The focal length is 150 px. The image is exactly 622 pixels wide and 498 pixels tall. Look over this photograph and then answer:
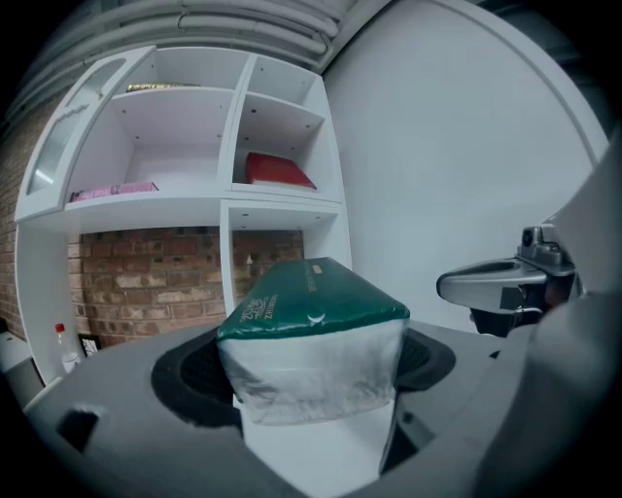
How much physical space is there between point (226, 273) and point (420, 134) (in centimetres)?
79.2

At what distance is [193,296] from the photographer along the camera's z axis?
0.434 m

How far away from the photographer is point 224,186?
242mm

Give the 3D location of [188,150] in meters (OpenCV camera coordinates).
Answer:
(-0.448, -0.357, 0.379)

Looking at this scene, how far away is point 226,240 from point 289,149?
0.489 meters

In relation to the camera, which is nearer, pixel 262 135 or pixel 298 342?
pixel 298 342

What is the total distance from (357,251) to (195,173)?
802 millimetres

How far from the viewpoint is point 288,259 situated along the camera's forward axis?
2.040 feet

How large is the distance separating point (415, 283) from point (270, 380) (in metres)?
0.636

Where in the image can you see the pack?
[312, 335]

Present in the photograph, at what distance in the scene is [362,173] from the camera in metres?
0.702

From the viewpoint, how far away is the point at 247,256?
1.771 feet

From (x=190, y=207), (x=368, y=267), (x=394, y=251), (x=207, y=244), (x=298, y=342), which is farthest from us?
(x=368, y=267)

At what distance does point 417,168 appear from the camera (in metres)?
0.463

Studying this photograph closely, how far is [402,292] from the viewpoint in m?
0.560

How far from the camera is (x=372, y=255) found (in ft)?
2.269

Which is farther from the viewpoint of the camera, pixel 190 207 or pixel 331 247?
pixel 331 247

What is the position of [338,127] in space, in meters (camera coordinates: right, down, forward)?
(0.184, -0.809, 0.814)
